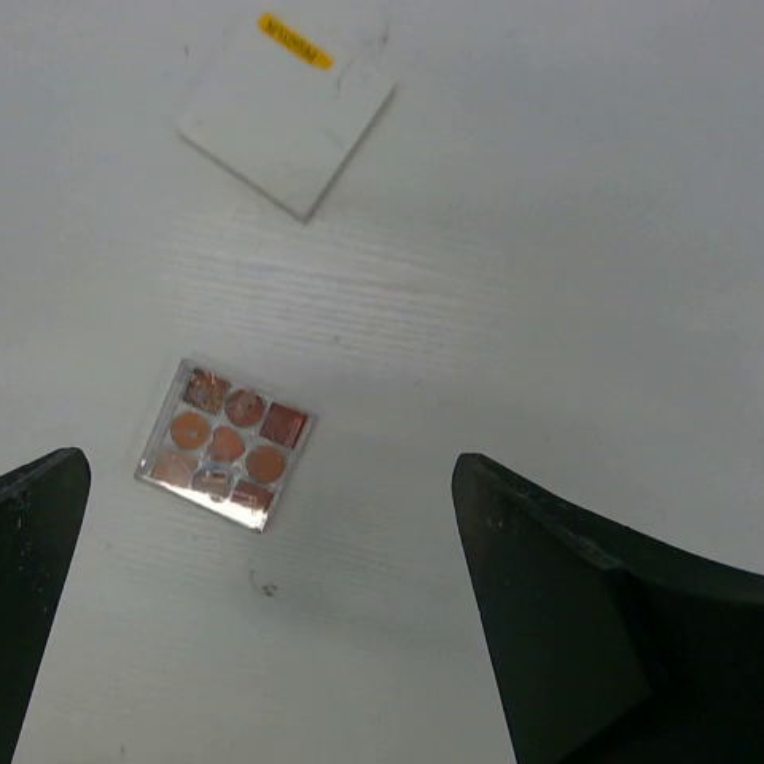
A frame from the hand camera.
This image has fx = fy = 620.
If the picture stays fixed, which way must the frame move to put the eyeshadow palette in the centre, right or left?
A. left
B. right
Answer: A.
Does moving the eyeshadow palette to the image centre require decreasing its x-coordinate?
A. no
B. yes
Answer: A.
